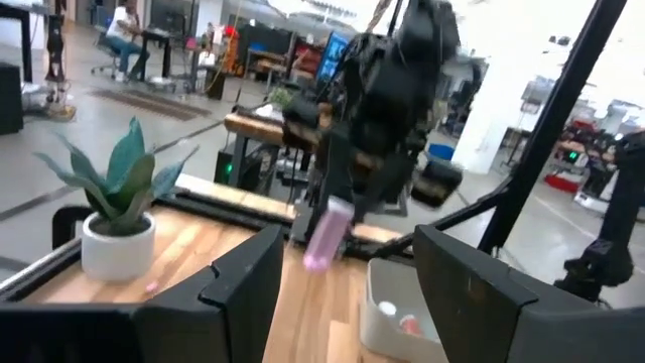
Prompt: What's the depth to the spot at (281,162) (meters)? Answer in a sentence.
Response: Along the camera's viewing axis, the spot at (281,162) is 2.90 metres out.

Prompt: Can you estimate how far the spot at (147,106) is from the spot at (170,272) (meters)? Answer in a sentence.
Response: A straight line from the spot at (170,272) to the spot at (147,106) would be 4.75 metres long.

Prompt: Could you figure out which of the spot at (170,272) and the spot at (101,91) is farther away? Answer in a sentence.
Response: In this photo, of the spot at (170,272) and the spot at (101,91), the more distant one is the spot at (101,91).

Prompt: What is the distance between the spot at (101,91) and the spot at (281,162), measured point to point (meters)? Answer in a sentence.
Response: As the crow flies, the spot at (101,91) to the spot at (281,162) is 3.51 metres.

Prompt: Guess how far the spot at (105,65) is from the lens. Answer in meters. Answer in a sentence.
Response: The distance between the lens and the spot at (105,65) is 5.17 metres.

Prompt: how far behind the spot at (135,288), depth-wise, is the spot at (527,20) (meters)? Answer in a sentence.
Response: The difference in camera distance, the spot at (527,20) minus the spot at (135,288), is 3.84 metres.

